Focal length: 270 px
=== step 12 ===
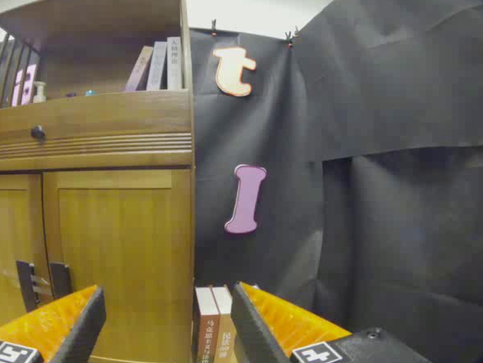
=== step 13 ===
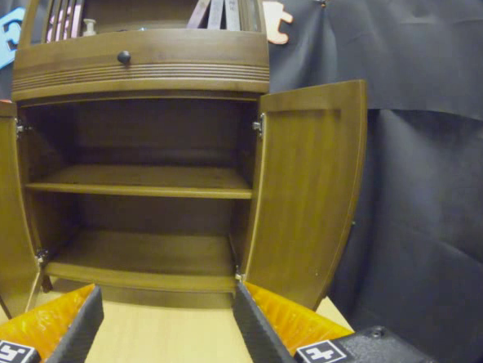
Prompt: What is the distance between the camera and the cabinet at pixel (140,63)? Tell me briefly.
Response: 42.3 cm from the camera.

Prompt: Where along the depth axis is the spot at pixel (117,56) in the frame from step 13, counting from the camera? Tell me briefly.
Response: Looks like 39.5 cm.

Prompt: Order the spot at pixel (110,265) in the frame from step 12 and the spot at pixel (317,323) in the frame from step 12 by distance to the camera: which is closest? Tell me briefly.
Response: The spot at pixel (317,323) in the frame from step 12.

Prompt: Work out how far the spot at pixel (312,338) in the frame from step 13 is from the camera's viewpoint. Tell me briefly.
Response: It's about 9.4 cm away.

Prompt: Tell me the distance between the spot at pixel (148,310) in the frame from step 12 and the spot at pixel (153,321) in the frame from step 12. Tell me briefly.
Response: My estimate is 3.1 cm.

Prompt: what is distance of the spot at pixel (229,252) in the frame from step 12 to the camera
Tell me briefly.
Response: 104.4 cm.

